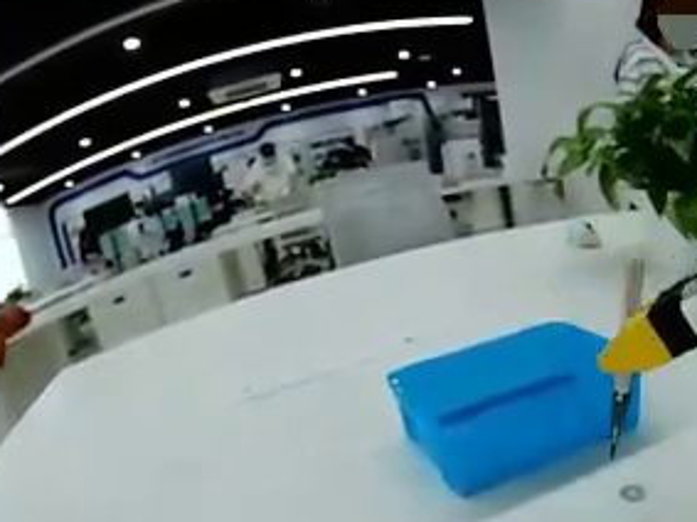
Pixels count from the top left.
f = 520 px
How much distance lies between the potted plant near 658,156 and point 328,279, point to point, in centimeters? Number only.
68

Which is the more distant of point 151,104 and the potted plant near 658,156?
point 151,104

Guess how far point 188,84 is from the lens. In centimeters, please. Number only.
500

How much farther than point 380,508 is point 358,80 from the camera, in centimeters? Number only.
494

Which is farther away in this picture, point 385,318 or point 181,166?
point 181,166

what depth is point 328,279 at
In centimeters, please. Number only.
109

Point 385,318 and point 380,508: distance, in centimeters? Number only.
42

